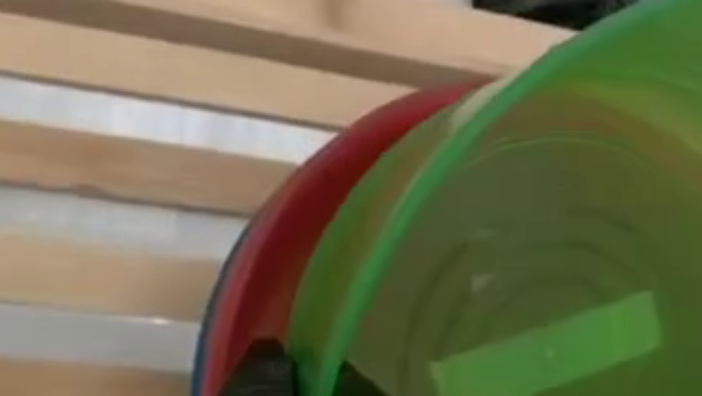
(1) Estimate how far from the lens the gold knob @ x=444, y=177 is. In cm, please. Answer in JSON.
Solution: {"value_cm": null}
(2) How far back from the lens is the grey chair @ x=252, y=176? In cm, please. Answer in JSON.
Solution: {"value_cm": null}
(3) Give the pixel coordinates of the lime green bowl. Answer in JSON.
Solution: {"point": [590, 268]}
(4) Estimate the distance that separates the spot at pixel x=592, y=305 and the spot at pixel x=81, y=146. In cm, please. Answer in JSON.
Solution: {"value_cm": 11.8}
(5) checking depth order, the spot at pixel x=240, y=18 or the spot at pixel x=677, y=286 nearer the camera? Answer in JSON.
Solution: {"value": "spot at pixel x=677, y=286"}
